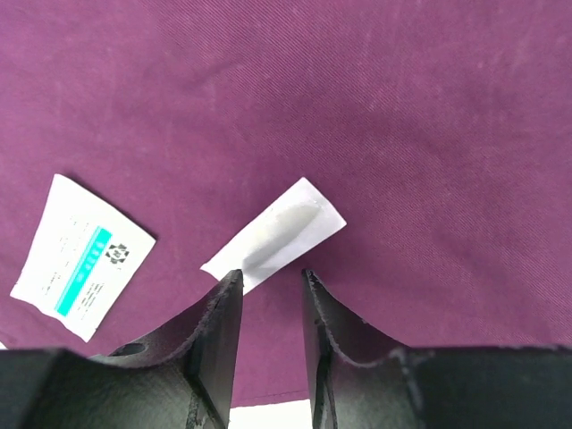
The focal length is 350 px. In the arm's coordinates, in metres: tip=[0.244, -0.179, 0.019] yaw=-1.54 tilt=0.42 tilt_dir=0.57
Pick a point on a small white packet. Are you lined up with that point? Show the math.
Small white packet: pixel (300, 219)
Going straight down, the gripper lands at: (274, 270)
Gap right in the picture ≈ 0.011 m
Gap up in the picture ≈ 0.027 m
Picture right, in the arm's axes = (cos(yaw), sin(yaw)) = (cos(-1.54), sin(-1.54)) = (0.031, -1.000)
Picture up, in the arm's axes = (-sin(yaw), cos(yaw)) = (1.000, 0.031)
Move = gap right × picture right + gap up × picture up = 0.011 × (0.031, -1.000) + 0.027 × (1.000, 0.031) = (0.027, -0.010) m
New position = tip + move = (0.244, -0.179) + (0.027, -0.010) = (0.271, -0.189) m
Length of the move = √(0.027² + (-0.010)²) = 0.029 m
Lined up (within 0.02 m)? 0.029 ≥ 0.02, so no
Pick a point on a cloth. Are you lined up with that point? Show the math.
Cloth: pixel (424, 112)
Going straight down, the gripper lands at: (274, 270)
Gap right in the picture ≈ 0.050 m
Gap up in the picture ≈ 0.069 m
Picture right, in the arm's axes = (cos(yaw), sin(yaw)) = (cos(-1.54), sin(-1.54)) = (0.031, -1.000)
Picture up, in the arm's axes = (-sin(yaw), cos(yaw)) = (1.000, 0.031)
Move = gap right × picture right + gap up × picture up = 0.050 × (0.031, -1.000) + 0.069 × (1.000, 0.031) = (0.071, -0.048) m
New position = tip + move = (0.244, -0.179) + (0.071, -0.048) = (0.315, -0.227) m
Length of the move = √(0.071² + (-0.048)²) = 0.086 m
Lined up (within 0.02 m)? 0.086 ≥ 0.02, so no
